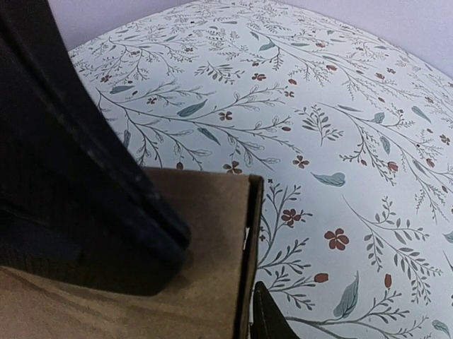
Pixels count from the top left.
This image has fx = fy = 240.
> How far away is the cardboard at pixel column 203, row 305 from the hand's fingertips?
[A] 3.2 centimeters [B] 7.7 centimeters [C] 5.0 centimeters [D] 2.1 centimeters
C
